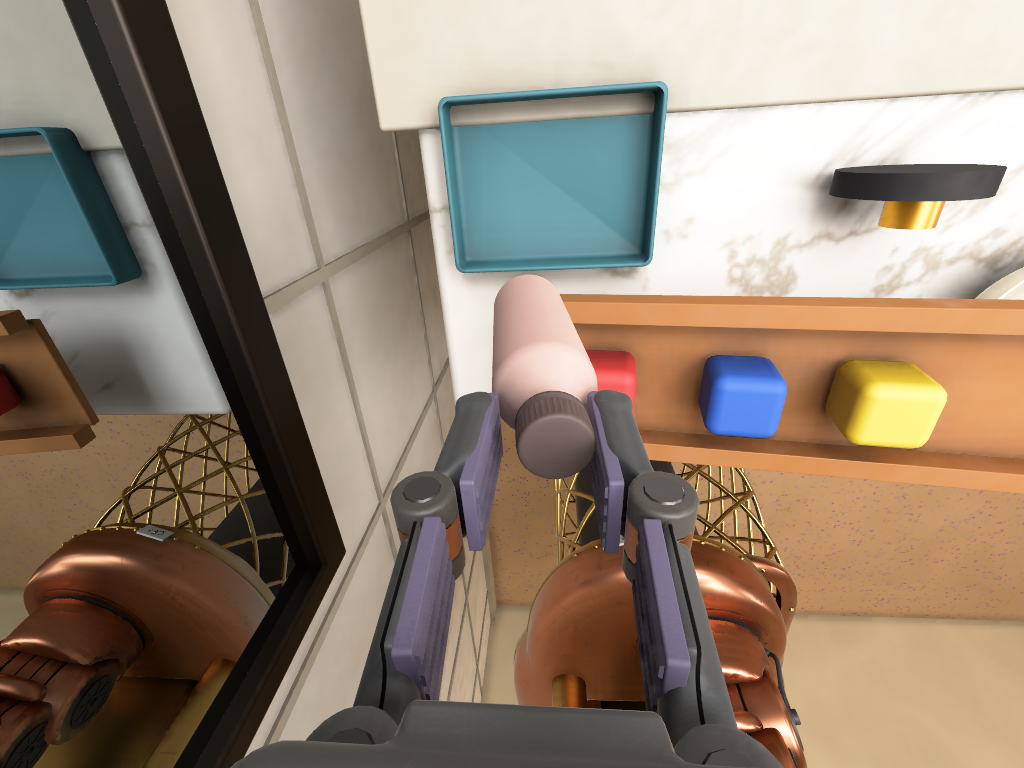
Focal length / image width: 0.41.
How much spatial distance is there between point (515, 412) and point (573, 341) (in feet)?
0.107

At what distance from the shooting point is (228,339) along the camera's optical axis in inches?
13.74

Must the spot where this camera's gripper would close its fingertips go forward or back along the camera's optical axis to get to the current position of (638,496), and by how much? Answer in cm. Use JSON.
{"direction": "back", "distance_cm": 3.8}

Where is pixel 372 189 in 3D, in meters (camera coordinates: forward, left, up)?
(0.748, 0.237, 0.330)

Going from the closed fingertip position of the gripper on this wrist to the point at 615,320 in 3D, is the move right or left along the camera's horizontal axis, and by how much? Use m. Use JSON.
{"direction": "right", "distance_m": 0.071}

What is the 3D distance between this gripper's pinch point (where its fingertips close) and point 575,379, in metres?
0.024

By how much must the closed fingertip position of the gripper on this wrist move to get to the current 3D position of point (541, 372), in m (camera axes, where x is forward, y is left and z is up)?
(0.000, 0.000, 0.023)

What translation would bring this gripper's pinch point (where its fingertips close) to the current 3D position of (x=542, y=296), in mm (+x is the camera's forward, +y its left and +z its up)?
(55, -4, 58)

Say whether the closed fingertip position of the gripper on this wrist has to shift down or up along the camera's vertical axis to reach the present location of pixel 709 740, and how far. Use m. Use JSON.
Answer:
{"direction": "down", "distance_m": 0.026}

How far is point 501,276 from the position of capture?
44.9 cm

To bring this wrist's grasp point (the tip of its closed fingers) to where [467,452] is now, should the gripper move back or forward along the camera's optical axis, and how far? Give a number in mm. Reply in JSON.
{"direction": "back", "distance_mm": 20}

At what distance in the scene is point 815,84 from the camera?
35.0 centimetres

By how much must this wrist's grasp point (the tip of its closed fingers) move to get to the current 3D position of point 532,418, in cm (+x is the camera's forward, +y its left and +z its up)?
(-1.7, 0.4, 1.1)

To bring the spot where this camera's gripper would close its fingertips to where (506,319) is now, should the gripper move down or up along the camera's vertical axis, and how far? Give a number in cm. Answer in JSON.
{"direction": "up", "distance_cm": 4.6}

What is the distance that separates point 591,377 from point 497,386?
31mm

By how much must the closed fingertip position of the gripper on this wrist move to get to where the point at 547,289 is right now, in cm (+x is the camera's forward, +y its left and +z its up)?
(7.0, -0.7, 6.4)

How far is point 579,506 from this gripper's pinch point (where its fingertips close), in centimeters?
104.9

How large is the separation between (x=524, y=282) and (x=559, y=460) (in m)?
0.114

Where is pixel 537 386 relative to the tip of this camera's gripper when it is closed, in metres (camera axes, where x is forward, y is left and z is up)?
(-0.001, 0.002, 0.019)

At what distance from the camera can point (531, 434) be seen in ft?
0.385
